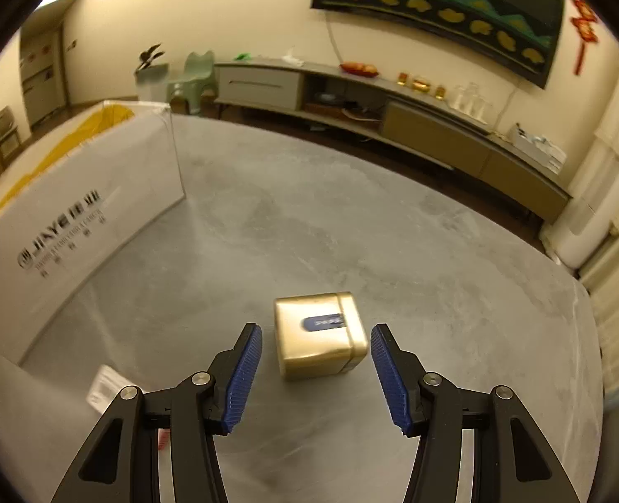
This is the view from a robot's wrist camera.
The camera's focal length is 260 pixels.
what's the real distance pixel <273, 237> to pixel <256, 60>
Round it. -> About 168 centimeters apart.
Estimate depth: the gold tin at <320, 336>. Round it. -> Close to 15 centimeters.
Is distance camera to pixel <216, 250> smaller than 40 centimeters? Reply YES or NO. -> YES
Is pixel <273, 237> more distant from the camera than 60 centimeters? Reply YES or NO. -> NO
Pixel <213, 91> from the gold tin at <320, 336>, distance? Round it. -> 216 centimeters
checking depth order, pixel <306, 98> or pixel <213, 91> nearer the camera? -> Pixel <306, 98>.
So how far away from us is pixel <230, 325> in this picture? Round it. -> Approximately 19 centimeters.
